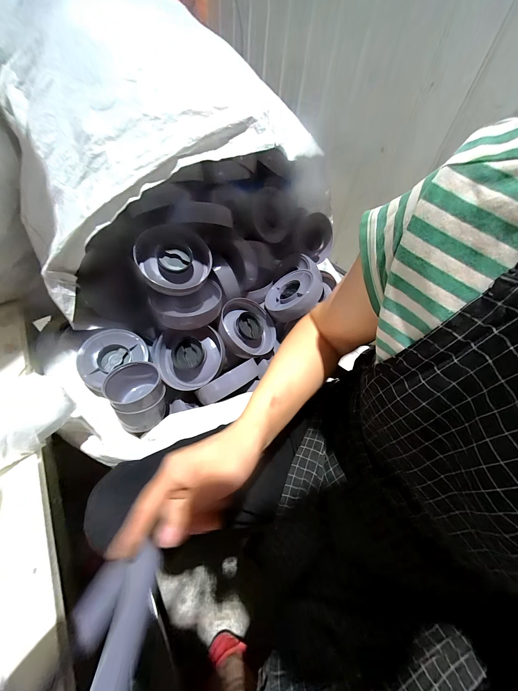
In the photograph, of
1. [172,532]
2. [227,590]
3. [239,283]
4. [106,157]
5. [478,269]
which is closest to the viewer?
[478,269]

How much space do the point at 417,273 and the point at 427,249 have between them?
0.018 metres

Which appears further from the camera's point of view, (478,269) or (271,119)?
(271,119)

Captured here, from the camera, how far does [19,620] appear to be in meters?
0.280

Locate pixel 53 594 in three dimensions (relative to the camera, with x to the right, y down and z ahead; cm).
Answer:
(-24.7, 29.8, 29.7)

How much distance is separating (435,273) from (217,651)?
87.9 cm

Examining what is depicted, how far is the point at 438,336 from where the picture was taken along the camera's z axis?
189mm

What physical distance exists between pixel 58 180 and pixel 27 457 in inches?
20.20

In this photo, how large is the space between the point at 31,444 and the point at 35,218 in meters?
0.455

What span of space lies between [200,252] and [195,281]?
2.80 inches

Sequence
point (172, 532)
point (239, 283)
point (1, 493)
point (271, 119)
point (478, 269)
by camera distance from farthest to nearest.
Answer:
point (239, 283) → point (271, 119) → point (1, 493) → point (172, 532) → point (478, 269)

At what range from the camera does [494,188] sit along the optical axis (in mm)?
152

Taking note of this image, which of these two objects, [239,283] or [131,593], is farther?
[239,283]

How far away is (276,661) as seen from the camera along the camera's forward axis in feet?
1.041

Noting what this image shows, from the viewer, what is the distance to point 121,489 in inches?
14.36

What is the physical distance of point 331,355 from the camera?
0.378 m

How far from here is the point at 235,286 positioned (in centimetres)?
66.7

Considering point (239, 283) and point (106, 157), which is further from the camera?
point (239, 283)

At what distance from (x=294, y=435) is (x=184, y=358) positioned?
0.304 m

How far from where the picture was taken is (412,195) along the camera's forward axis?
0.198 m

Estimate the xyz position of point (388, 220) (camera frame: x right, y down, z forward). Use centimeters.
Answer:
(11.3, -10.8, 21.5)

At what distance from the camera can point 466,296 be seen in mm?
175

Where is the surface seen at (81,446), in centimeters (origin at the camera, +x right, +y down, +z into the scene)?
(-34.4, 19.5, 48.0)
